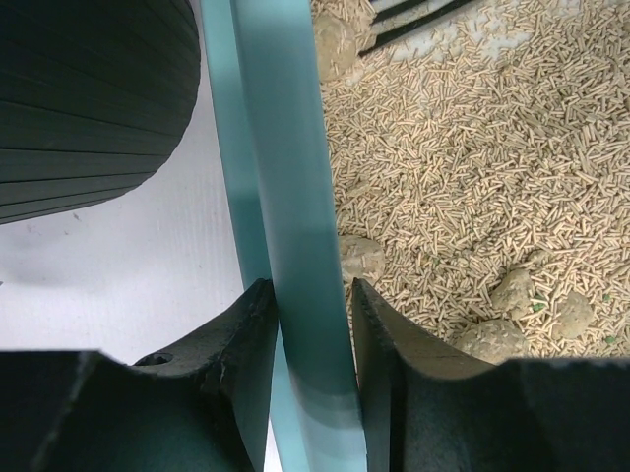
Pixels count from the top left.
How far off is pixel (519,295) from whoever took this picture, in centimetres? No need to be exact. -> About 20 centimetres.
Work out how far pixel (484,87) is from the camera's viewpoint. (Unit: centimetres) No need to be exact. -> About 22 centimetres.
Which one is less deep in the scene, pixel (21,46) or pixel (362,246)? -> Pixel (21,46).
Pixel (96,38) — depth, in centimetres? No need to be exact. -> About 13 centimetres.
